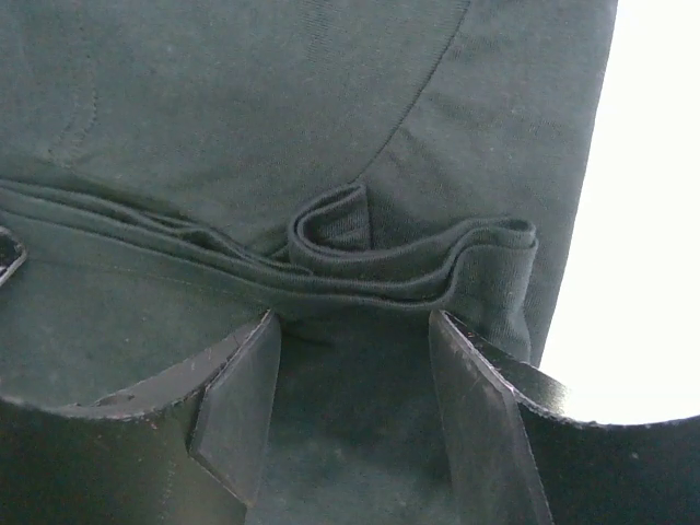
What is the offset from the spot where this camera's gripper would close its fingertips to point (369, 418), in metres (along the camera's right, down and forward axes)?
(0.005, 0.034, 0.001)

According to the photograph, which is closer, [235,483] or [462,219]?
[235,483]

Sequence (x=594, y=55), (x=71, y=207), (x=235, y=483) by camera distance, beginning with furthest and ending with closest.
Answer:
(x=71, y=207) > (x=594, y=55) > (x=235, y=483)

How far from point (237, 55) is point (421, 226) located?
7.4 cm

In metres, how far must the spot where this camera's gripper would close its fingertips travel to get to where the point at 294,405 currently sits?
0.036

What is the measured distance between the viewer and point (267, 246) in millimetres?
137

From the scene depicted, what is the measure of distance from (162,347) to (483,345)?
110 millimetres

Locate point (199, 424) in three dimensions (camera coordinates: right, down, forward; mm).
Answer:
(-27, 27, 74)

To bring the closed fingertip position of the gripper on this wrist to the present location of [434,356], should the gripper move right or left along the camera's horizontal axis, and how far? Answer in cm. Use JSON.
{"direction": "right", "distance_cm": 2.6}

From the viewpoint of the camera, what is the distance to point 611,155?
136 mm

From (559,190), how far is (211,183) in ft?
0.347

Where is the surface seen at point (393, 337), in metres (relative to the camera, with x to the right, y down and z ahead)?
(0.011, 0.022, 0.141)

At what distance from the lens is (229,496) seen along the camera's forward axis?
3.53 inches

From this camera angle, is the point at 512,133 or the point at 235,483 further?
the point at 512,133

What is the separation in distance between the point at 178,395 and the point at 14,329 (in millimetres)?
123

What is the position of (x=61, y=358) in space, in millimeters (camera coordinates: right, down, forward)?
(-110, 33, 157)

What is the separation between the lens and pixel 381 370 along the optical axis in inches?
5.74

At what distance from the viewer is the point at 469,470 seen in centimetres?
9.7

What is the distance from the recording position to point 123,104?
0.132 m

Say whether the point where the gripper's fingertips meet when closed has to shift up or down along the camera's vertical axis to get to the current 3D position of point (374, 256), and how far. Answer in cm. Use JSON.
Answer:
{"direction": "up", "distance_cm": 2.2}

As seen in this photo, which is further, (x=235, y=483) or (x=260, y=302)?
(x=260, y=302)

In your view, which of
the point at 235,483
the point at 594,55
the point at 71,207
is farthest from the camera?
the point at 71,207

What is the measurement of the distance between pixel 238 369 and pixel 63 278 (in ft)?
0.318

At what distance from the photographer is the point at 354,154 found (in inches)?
5.02

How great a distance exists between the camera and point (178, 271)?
0.143 meters

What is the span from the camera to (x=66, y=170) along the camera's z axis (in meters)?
0.136

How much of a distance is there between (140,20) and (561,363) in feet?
0.579
